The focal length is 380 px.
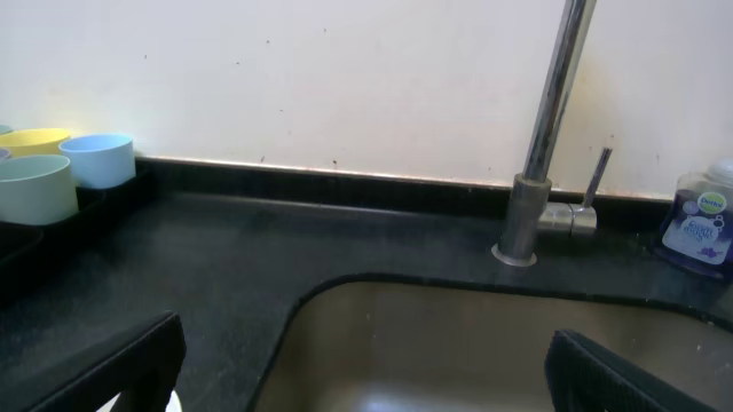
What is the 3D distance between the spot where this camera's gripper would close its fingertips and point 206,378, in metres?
0.219

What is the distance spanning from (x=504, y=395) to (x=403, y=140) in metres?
0.316

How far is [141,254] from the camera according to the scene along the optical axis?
395 millimetres

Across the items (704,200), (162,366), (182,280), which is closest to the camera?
(162,366)

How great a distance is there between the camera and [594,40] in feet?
1.369

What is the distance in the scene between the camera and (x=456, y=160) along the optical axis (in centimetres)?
48.6

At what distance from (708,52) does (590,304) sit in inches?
12.36

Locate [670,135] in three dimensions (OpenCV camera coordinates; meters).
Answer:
(0.371, -0.090, 0.451)

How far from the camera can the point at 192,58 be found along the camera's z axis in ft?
1.525

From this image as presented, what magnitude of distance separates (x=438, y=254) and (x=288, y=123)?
25.3 cm

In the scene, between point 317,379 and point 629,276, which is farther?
point 629,276

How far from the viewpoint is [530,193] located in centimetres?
37.5

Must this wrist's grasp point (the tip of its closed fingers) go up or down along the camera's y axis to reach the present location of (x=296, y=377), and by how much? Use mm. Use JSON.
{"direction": "down", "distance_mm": 104}

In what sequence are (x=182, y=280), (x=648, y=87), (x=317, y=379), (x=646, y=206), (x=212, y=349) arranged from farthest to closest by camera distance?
(x=646, y=206) → (x=648, y=87) → (x=182, y=280) → (x=317, y=379) → (x=212, y=349)

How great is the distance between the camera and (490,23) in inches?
16.52

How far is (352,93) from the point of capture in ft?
1.521

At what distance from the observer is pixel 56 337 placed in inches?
11.63

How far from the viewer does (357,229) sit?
458mm

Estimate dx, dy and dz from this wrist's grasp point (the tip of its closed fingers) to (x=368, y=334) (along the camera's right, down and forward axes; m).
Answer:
(0.003, 0.090, 0.277)

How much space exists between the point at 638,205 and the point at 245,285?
0.477m

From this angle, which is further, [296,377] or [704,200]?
[704,200]

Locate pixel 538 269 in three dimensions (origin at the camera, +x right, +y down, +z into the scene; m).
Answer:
(0.186, 0.064, 0.399)

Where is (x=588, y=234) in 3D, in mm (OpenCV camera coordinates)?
(236, 26, 394)

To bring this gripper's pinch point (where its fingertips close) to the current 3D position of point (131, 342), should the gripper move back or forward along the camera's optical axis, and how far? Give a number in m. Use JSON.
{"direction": "back", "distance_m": 0.019}

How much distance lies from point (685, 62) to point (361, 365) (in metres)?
0.485

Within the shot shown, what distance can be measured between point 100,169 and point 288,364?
33.9 cm

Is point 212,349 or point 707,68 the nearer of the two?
point 212,349
